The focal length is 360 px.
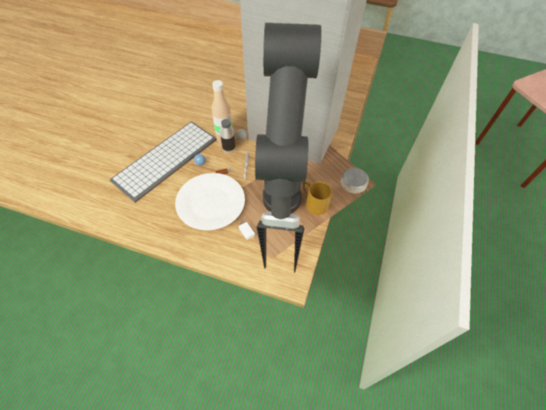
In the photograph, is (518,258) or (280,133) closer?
(280,133)

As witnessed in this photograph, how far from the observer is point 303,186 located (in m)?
1.12

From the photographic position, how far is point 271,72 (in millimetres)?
658

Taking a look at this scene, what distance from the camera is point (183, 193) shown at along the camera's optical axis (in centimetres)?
112.8

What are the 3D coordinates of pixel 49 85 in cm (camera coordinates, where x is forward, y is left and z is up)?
(142.9, 89.2, 47.5)

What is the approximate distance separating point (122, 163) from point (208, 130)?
0.32m

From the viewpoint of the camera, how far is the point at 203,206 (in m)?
1.11

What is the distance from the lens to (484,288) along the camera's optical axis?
1764 millimetres

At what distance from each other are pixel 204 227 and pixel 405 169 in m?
1.32

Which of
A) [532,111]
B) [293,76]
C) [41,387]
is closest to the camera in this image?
[293,76]

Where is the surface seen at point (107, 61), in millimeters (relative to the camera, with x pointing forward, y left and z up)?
(1524, 704, 611)

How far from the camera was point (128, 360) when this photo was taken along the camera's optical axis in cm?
155.8

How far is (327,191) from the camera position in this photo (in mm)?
1095

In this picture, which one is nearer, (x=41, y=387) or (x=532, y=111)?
(x=41, y=387)

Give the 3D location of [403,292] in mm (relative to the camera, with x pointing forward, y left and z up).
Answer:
(1247, -453, -305)

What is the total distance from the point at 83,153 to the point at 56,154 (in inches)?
3.59

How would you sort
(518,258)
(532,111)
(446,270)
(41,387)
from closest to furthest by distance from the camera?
1. (446,270)
2. (41,387)
3. (518,258)
4. (532,111)

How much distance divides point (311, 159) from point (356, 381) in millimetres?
981

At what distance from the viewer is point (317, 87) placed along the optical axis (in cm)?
98.2

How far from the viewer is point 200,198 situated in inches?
44.54

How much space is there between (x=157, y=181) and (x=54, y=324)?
100.7 centimetres

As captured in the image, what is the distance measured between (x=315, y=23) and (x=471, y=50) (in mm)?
751
